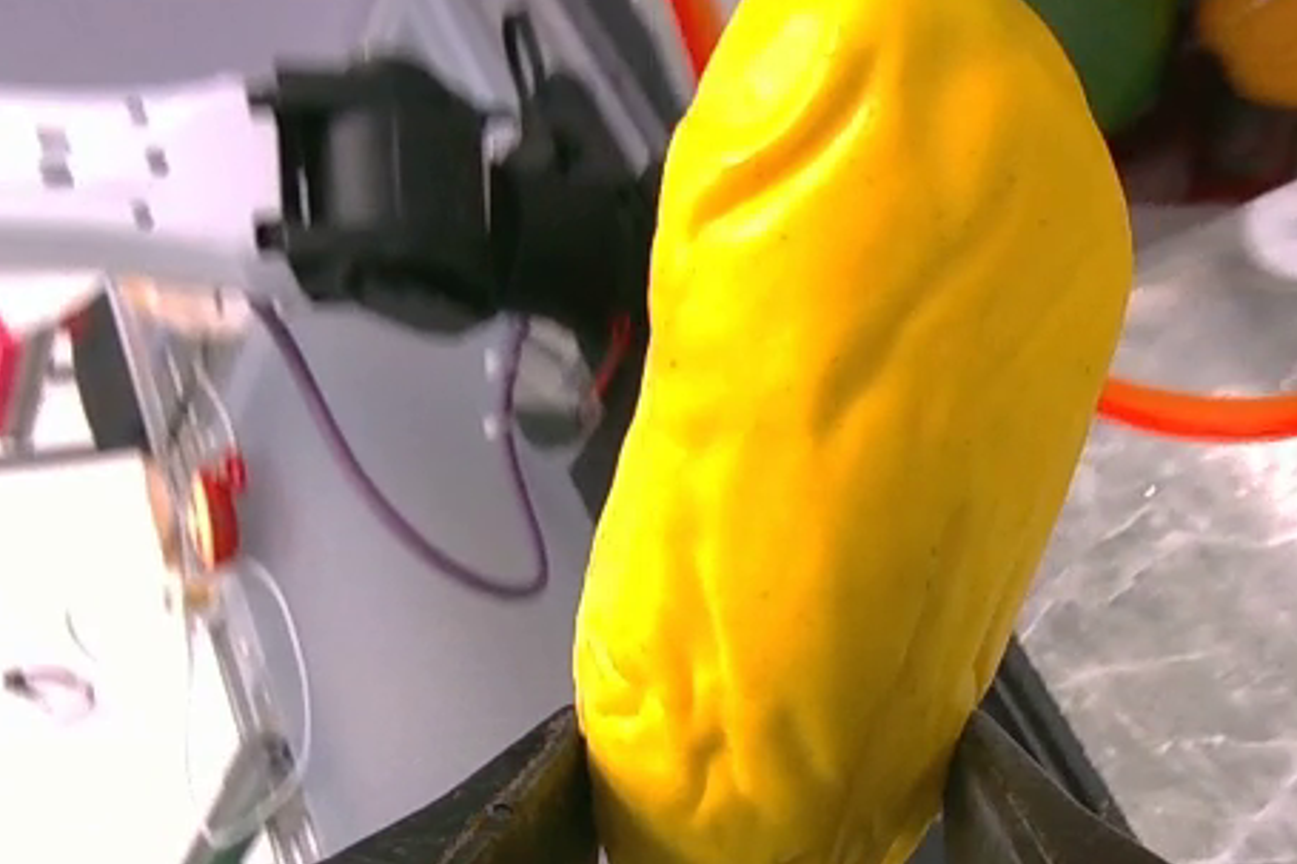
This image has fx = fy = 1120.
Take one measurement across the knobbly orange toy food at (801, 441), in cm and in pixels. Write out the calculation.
Real span ≈ 4.3 cm
Edges: (636, 410), (1064, 492)
Span in the image = √((1064 - 636)² + (492 - 410)²) = 436 px
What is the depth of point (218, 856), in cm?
84.5
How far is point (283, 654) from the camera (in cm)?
78.3
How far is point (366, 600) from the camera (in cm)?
68.5
